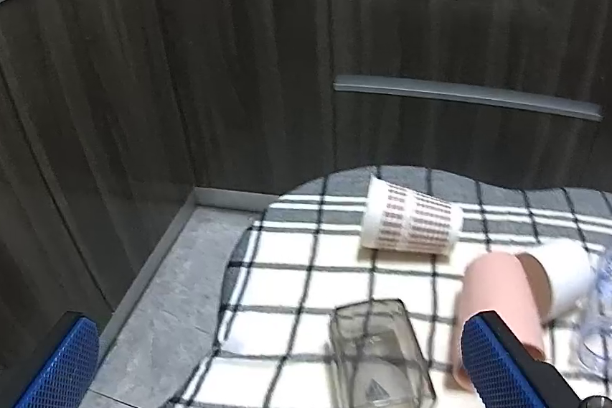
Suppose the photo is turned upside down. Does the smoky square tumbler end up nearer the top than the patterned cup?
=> Yes
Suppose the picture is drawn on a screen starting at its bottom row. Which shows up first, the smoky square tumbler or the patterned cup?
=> The smoky square tumbler
